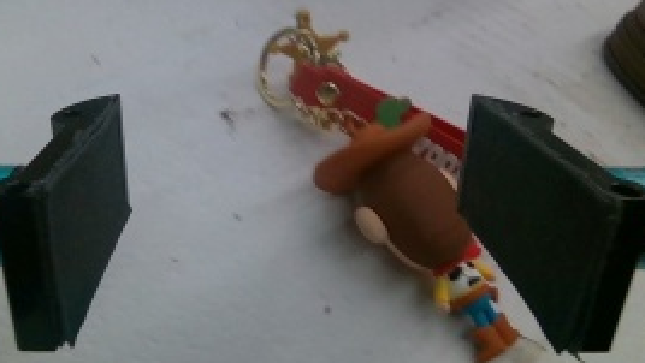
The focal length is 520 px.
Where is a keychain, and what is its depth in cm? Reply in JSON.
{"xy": [395, 167], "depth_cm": 15.5}
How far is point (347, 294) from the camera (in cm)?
15.0
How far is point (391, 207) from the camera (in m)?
0.149
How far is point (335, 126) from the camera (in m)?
0.180
